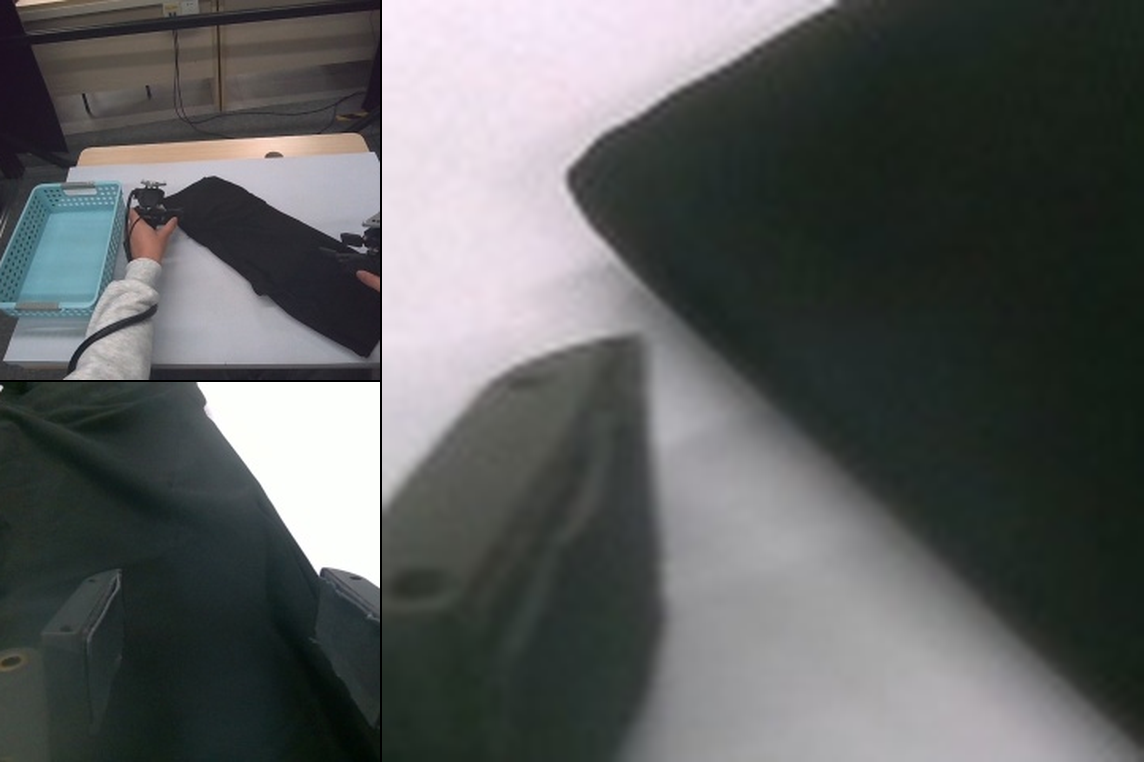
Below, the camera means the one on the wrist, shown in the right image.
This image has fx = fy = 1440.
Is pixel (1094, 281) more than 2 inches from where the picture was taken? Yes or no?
yes
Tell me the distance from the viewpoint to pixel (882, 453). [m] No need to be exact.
0.10 meters
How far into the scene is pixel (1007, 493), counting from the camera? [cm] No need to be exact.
9 centimeters
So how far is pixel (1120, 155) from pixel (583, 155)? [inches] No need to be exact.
2 inches
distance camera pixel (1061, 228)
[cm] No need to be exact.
10 centimeters
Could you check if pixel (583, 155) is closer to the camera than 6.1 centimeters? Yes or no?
no
